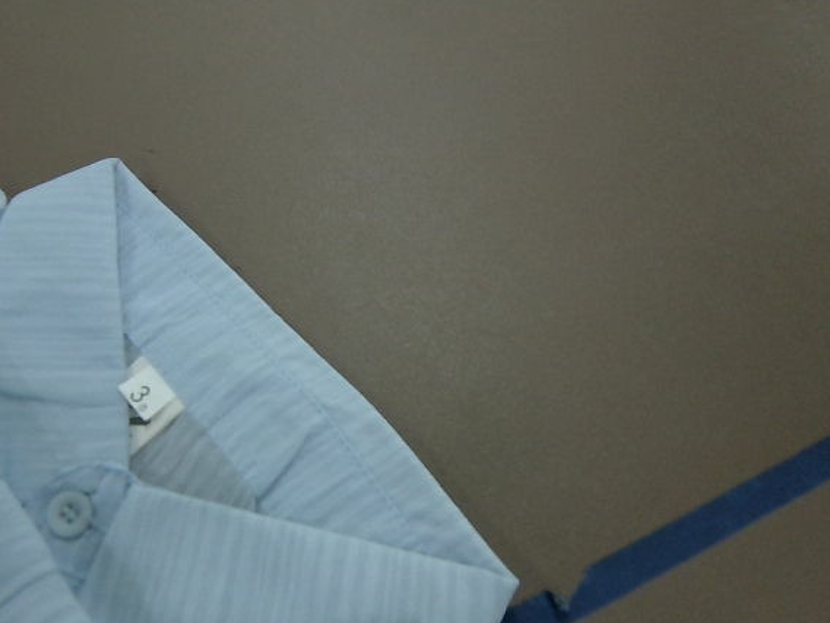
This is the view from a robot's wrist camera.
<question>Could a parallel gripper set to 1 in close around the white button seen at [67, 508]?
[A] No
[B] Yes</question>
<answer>[B]</answer>
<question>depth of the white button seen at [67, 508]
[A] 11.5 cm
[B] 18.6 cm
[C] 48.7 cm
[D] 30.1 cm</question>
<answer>[B]</answer>
